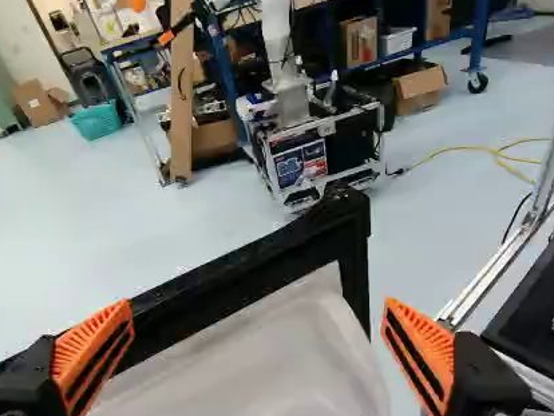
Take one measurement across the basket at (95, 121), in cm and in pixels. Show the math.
True size ~ 48.3 cm
Endpoints: (78, 128), (117, 114)
Size in pixels = sqrt((117 - 78)**2 + (128 - 114)**2) = 41 px
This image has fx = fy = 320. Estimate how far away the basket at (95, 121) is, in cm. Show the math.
Depth = focal length * true size / size in pixels = 320 * 48.3 / 41 = 377.0 cm
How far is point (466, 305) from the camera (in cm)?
41.3
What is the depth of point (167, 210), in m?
2.02
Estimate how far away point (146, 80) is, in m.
4.05
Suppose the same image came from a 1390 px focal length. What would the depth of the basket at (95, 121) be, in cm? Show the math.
Depth = focal length * true size / size in pixels = 1390 * 48.3 / 41 = 1637.5 cm
